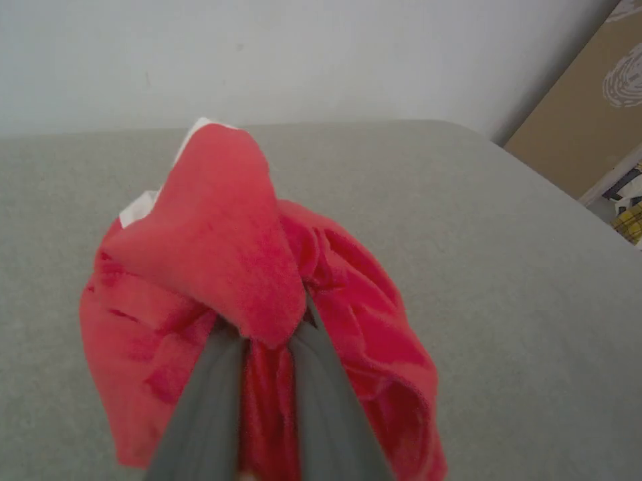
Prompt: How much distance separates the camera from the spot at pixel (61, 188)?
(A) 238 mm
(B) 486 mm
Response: (A) 238 mm

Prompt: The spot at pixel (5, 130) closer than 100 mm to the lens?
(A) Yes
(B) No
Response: (B) No

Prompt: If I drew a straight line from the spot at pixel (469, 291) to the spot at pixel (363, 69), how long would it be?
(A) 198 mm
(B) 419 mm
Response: (B) 419 mm

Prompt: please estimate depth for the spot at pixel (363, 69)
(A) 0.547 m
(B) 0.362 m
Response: (A) 0.547 m

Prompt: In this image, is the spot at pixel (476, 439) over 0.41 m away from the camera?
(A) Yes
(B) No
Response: (B) No

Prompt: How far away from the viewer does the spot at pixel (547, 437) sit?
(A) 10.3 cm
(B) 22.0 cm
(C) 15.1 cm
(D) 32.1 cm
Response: (B) 22.0 cm

